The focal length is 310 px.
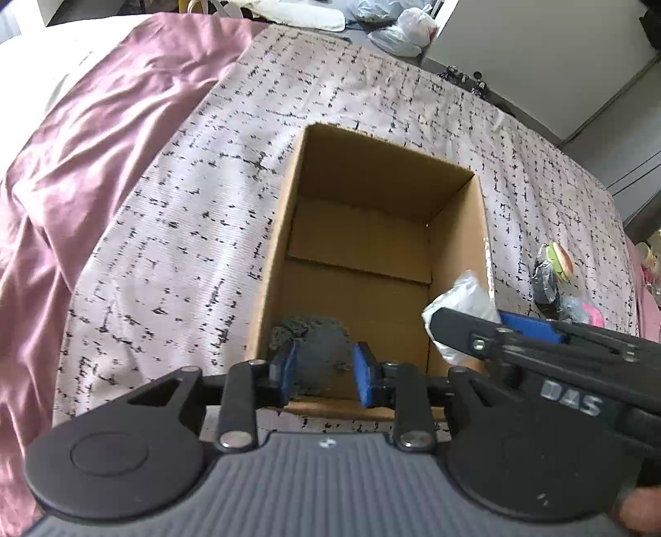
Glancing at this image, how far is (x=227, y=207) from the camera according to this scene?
11.00 inches

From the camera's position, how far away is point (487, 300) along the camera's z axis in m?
0.157

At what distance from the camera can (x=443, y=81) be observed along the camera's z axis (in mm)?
425

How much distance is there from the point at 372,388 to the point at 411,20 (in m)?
1.518

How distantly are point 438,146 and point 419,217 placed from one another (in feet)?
0.489

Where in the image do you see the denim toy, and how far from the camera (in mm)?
(317, 342), 227 mm

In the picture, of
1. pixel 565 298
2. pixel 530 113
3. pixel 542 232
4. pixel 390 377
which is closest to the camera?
pixel 390 377

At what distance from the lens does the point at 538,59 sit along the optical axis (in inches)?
34.48

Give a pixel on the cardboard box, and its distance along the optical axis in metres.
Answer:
(455, 264), 0.250 metres

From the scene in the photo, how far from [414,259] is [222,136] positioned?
9.88 inches

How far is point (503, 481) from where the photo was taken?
0.041 m

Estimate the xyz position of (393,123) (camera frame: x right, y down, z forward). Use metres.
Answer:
(0.088, -0.199, 0.361)

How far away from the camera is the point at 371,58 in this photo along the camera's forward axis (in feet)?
1.325

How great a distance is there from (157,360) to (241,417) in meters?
0.185

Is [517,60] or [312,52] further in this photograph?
[517,60]

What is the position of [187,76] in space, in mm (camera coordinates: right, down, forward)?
(-201, -290, 344)

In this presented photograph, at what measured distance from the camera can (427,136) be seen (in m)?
0.373

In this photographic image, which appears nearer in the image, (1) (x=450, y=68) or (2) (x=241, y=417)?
(2) (x=241, y=417)

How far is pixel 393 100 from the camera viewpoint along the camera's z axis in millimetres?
386
